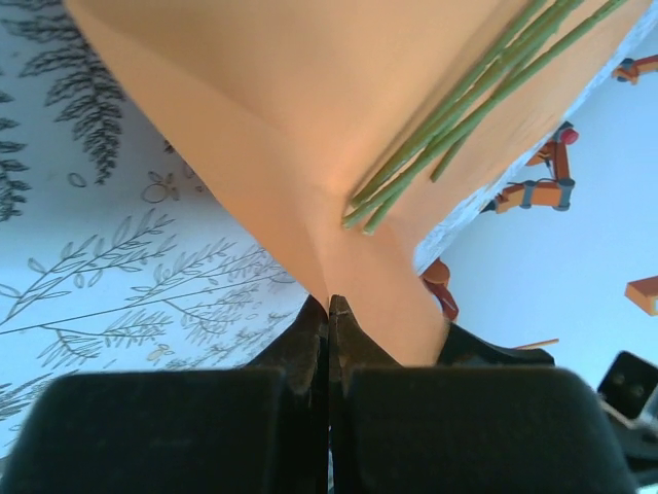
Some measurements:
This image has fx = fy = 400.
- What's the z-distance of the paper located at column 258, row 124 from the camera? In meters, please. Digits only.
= 0.116
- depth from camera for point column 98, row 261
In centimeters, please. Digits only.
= 11.2
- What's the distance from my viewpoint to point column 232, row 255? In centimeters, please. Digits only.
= 16.5
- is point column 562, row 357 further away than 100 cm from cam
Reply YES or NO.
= NO
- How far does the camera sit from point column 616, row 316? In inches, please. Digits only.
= 24.5
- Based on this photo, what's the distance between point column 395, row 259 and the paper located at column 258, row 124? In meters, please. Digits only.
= 0.169
